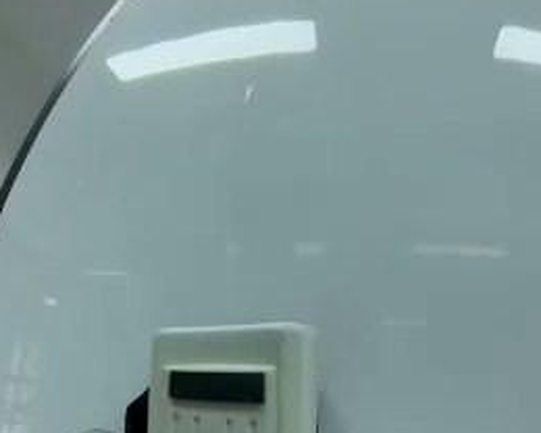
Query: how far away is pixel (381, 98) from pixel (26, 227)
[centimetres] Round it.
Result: About 26 centimetres
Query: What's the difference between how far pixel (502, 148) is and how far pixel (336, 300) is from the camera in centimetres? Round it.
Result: About 2 centimetres
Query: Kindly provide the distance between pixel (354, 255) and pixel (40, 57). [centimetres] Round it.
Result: About 263 centimetres
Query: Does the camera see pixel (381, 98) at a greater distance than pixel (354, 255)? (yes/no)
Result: Yes
